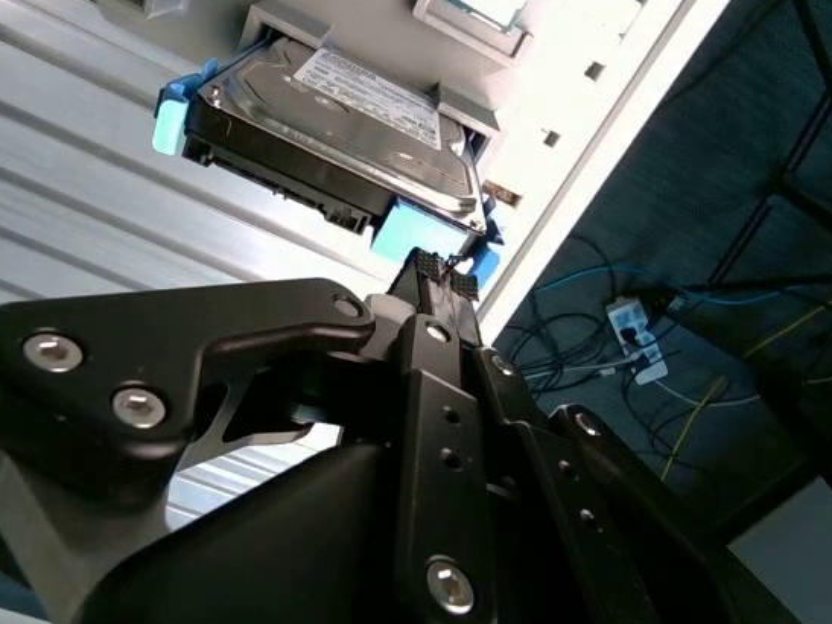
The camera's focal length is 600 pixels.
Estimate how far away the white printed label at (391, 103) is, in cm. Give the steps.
Actual size ≈ 6.0 cm
Opposite edges: (308, 62), (439, 127)
Size in pixels = √((439 - 308)² + (127 - 62)²) = 146 px
Depth = focal length · actual size / size in pixels = 600 · 6.0 / 146 = 24.7 cm
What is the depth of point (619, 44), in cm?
30.4
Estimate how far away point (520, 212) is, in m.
0.355
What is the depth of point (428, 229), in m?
0.192
